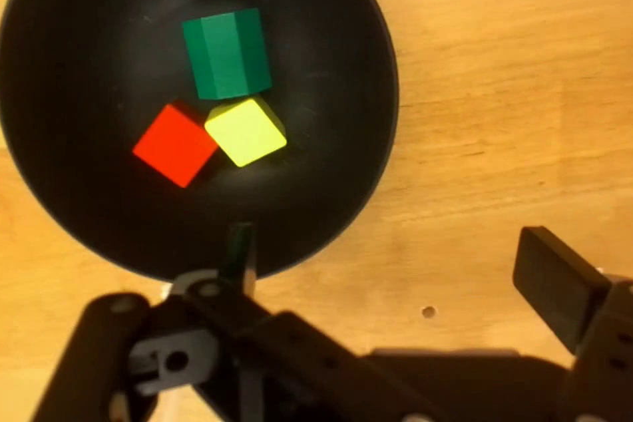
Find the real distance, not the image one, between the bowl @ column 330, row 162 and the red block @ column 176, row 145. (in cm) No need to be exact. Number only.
8
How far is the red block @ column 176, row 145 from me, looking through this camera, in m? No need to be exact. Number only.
0.25
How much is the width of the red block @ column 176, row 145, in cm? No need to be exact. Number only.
3
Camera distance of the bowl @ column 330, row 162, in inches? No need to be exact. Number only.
10
